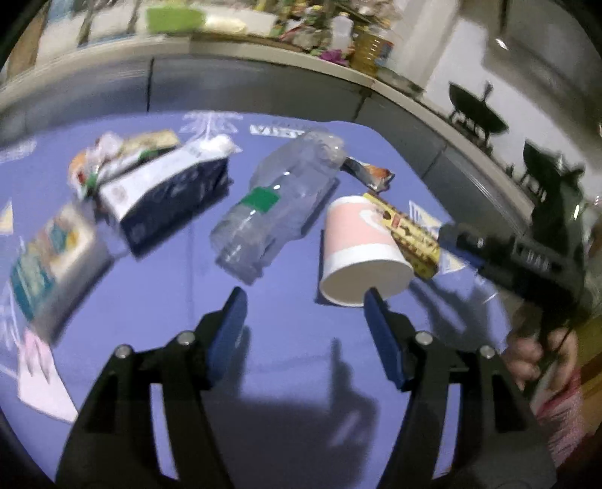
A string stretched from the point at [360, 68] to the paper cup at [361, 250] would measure 109.3 centimeters.
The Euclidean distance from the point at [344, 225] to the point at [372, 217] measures 2.5 centimeters.
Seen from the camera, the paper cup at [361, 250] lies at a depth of 15.5 centimeters.
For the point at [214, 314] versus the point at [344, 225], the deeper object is the point at [344, 225].
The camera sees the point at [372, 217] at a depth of 18.4 centimeters.
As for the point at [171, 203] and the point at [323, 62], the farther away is the point at [323, 62].
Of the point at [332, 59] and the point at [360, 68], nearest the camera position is the point at [332, 59].
